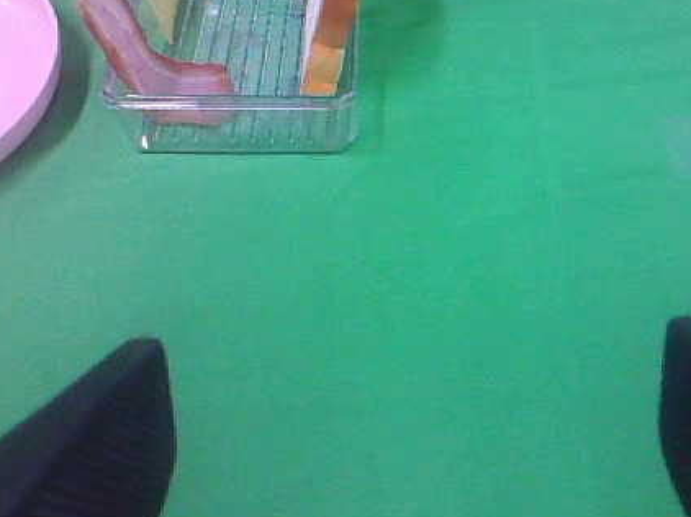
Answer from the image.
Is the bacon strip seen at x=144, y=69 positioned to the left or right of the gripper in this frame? Left
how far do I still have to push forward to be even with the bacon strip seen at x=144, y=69 14.0 in
